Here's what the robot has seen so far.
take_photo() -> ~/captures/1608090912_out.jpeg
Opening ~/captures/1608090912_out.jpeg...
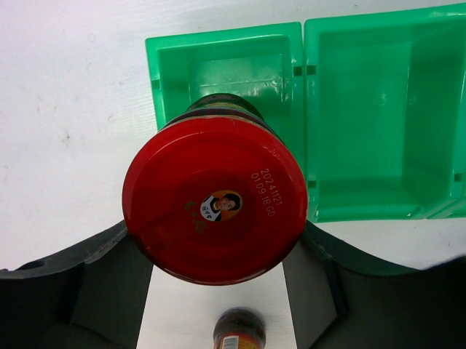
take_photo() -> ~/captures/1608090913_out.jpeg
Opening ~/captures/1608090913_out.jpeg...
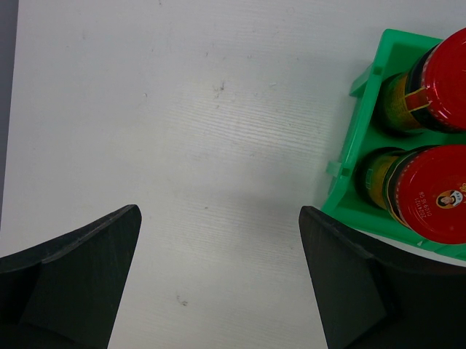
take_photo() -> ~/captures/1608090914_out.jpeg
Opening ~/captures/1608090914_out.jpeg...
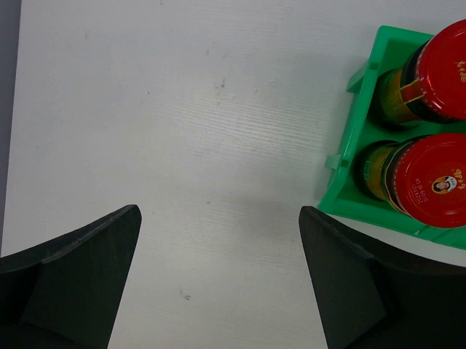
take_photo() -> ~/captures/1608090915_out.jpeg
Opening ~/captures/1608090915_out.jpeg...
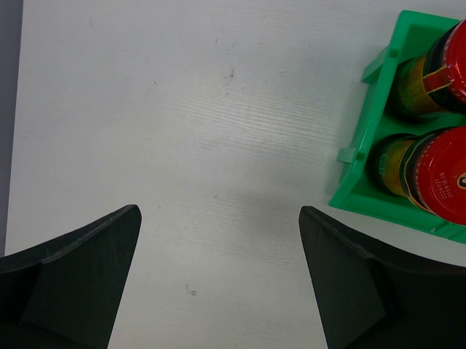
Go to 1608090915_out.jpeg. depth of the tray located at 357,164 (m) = 0.25
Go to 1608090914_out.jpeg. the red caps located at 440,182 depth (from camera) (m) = 0.19
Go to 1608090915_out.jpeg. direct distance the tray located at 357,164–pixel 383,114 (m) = 0.10
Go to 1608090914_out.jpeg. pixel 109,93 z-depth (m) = 0.37
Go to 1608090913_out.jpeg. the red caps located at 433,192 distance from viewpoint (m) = 0.18
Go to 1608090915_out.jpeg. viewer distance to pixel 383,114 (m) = 0.30
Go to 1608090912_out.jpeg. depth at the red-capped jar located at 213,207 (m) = 0.10
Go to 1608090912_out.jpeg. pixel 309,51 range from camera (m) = 0.21
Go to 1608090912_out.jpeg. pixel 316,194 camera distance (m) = 0.23
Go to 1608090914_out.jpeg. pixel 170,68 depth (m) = 0.35
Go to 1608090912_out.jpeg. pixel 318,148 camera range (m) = 0.23
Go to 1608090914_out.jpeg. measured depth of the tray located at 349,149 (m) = 0.25
